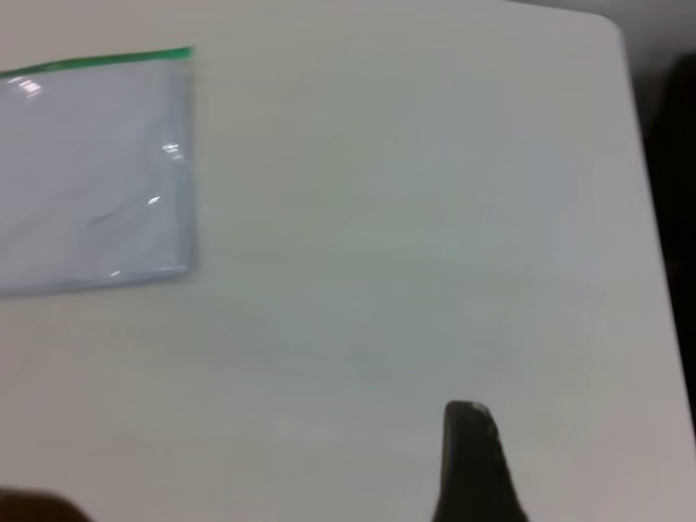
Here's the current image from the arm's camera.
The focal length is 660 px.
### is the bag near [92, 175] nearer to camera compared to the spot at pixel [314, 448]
no

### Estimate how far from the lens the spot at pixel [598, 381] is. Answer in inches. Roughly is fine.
20 in

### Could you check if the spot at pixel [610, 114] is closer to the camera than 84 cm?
yes

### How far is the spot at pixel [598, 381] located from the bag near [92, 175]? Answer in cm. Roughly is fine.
44 cm

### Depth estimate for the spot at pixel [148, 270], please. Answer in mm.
517 mm

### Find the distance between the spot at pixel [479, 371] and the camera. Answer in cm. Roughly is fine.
50 cm

